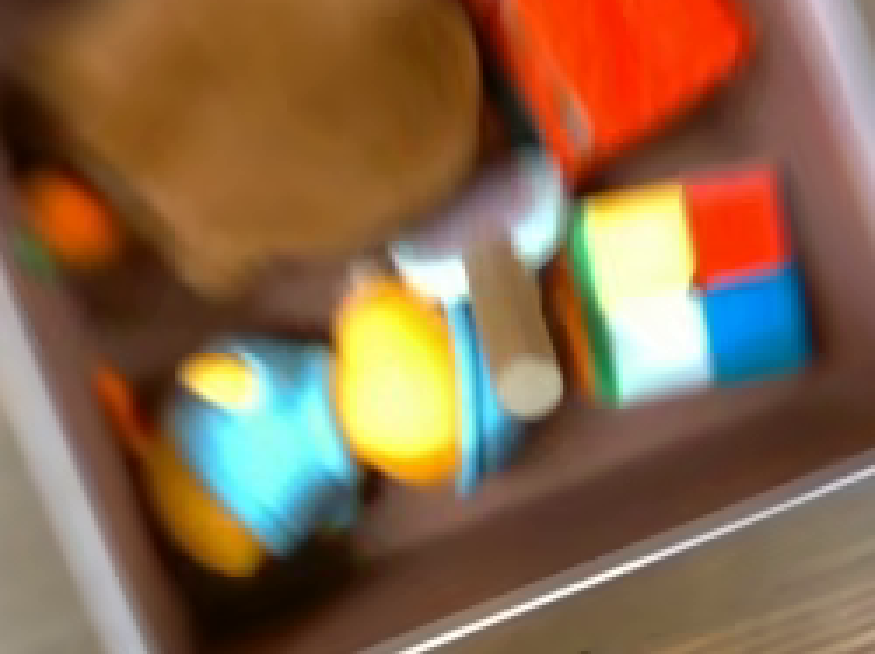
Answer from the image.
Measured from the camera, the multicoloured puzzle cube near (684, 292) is 25.4 cm away.
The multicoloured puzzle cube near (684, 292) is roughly 5.5 cm across.
